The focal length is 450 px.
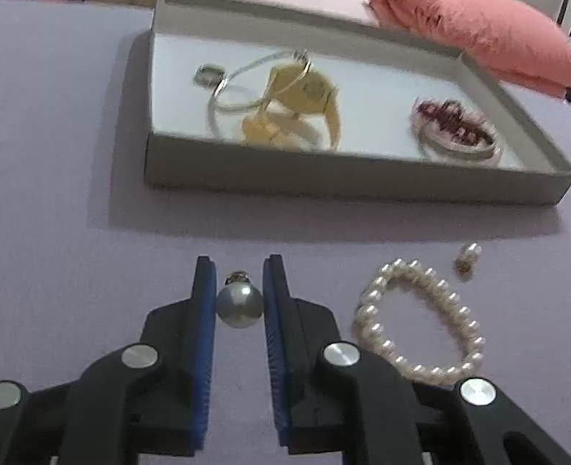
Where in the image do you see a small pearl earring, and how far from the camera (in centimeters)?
(468,256), 24.7 centimeters

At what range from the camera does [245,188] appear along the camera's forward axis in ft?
0.777

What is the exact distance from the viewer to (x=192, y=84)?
29.7 centimetres

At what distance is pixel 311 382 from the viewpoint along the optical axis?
7.7 centimetres

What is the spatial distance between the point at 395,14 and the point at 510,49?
1.382ft

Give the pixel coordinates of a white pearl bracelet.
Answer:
(423, 320)

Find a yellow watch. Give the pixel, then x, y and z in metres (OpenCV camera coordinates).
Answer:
[300,102], at (0.011, -0.086, 0.288)

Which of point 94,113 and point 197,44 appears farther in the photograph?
point 197,44

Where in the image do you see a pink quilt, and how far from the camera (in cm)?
(474,29), 111.3 cm

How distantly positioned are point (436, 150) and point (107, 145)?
232mm

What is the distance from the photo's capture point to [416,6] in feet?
4.017

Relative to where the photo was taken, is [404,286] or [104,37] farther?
[104,37]

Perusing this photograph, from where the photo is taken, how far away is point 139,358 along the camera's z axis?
74mm

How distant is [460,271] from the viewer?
247 mm

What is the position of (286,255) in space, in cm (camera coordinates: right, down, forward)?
(0.1, 1.1, 22.0)

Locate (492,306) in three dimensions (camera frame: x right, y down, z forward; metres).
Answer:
(0.119, 0.046, 0.236)

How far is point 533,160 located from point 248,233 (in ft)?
0.916

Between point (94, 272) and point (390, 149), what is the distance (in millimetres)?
218

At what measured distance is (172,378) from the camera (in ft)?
0.244

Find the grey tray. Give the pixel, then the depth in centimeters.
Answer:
(358, 182), 25.0 centimeters

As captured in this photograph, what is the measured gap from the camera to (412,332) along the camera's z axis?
0.209 m

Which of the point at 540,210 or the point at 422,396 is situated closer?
the point at 422,396

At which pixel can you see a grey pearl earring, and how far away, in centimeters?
[238, 305], 11.9 centimeters
